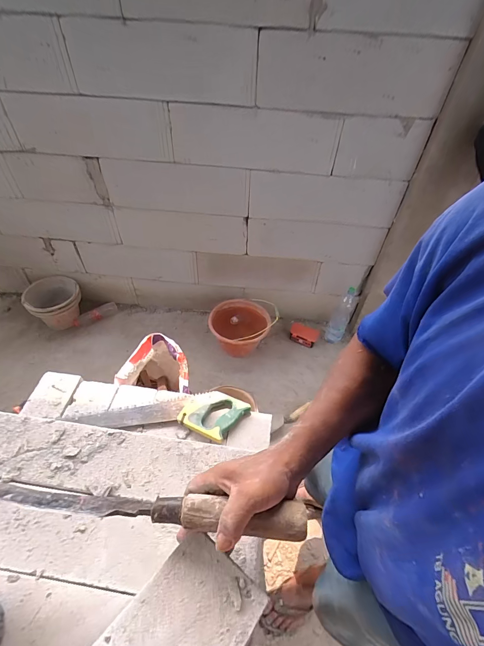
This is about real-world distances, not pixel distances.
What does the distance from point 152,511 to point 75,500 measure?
0.09 m

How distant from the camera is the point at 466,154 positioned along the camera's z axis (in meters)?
1.03

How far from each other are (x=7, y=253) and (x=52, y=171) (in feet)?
2.00

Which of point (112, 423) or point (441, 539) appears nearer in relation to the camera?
point (441, 539)

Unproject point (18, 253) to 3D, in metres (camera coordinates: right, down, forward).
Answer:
(-1.122, -0.349, 1.599)

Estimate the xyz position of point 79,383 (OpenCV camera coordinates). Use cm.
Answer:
(-42.5, 15.7, 83.0)

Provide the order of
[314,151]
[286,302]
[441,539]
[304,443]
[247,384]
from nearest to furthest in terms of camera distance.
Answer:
[441,539] < [304,443] < [314,151] < [247,384] < [286,302]

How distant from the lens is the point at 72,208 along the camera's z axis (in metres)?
1.35

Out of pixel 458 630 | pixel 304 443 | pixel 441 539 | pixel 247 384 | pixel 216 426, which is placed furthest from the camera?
pixel 247 384

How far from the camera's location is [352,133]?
1.06 metres

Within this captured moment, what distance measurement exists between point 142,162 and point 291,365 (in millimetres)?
1088

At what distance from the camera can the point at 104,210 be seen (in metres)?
1.38

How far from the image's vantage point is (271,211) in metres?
1.29

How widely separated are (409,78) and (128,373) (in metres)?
1.22

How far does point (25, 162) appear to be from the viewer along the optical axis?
125.1 centimetres

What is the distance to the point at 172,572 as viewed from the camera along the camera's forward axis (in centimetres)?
33.6

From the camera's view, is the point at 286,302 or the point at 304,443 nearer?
the point at 304,443

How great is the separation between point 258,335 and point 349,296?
1.594 ft

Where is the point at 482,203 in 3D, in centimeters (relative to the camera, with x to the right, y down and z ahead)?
(17.0, -8.4, 22.5)

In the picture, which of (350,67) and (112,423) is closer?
(112,423)

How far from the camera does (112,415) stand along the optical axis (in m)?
0.76

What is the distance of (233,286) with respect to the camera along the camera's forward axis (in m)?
1.67

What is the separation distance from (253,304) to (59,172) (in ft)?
3.25
